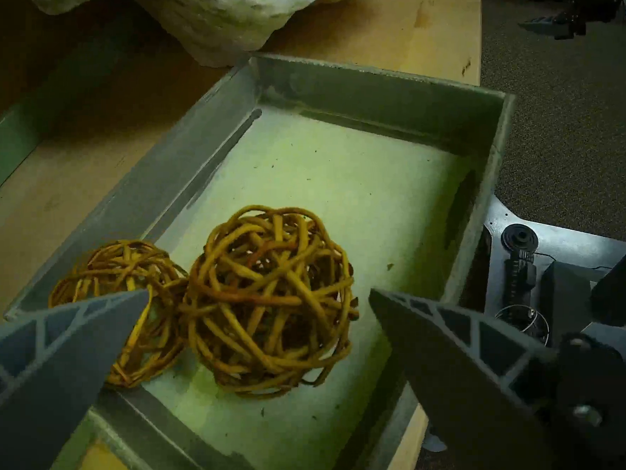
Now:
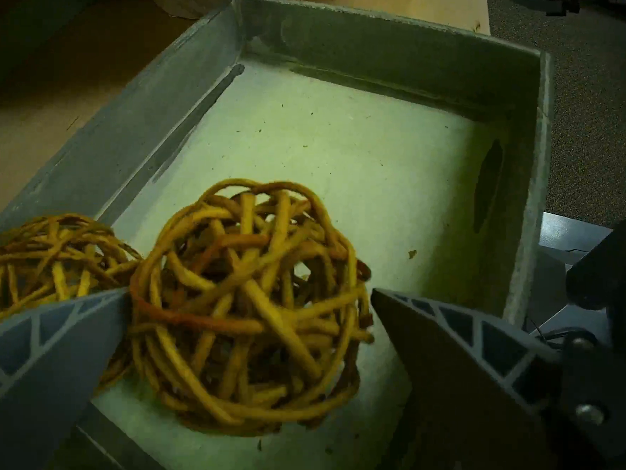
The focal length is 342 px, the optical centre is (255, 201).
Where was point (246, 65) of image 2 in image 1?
[263, 109]
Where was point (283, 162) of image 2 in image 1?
[291, 192]
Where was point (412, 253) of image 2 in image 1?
[389, 266]
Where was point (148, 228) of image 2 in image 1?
[185, 246]
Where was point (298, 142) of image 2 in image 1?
[303, 175]
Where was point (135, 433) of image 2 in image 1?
[169, 402]
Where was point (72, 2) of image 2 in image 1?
[116, 51]
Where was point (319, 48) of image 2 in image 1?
[321, 96]
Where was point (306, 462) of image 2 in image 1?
[298, 426]
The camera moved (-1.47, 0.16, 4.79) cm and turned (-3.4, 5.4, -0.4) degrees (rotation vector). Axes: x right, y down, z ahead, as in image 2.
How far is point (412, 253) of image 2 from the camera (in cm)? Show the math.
In image 1: (389, 266)
Lens distortion: small
Without the rotation = (389, 266) rotated by (3.4, -5.4, 0.4) degrees = (352, 244)
Disparity in x = 352 - 412 = -60 px
Pixels from centre = 352 - 255 = 97 px
Depth = (focal length * move right - pixels from centre * move ahead) / disparity = (342 * (-1.47) - 97 * 4.79) / (-60) = (-502.74 - 464.63) / (-60) = -967.37 / (-60) = 16.1 cm
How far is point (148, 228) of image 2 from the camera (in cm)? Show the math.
In image 1: (185, 246)
Lens distortion: small
Without the rotation = (185, 246) rotated by (3.4, -5.4, 0.4) degrees = (151, 226)
Disparity in x = 151 - 148 = 3 px, too small to triangulate
Depth ≈ 19.3 cm
